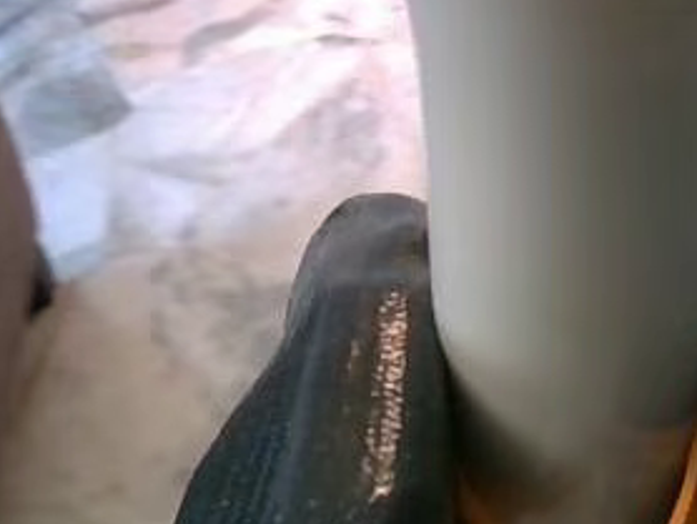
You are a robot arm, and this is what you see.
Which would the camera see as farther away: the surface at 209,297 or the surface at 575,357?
The surface at 209,297 is the more distant one.
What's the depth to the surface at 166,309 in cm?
Approximately 123.4 cm.
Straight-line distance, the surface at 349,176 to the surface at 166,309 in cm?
27.6 cm or so.
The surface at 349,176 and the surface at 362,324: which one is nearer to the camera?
The surface at 362,324, I think.
